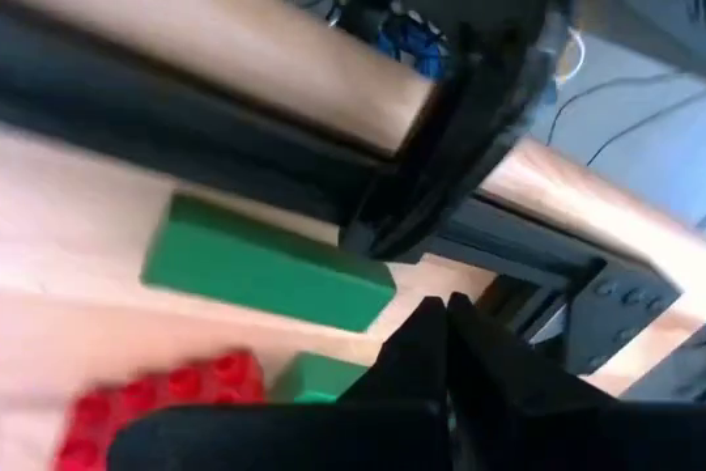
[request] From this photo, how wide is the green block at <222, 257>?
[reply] About 25 mm
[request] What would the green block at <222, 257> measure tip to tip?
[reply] About 72 mm
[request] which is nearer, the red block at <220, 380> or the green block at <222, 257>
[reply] The green block
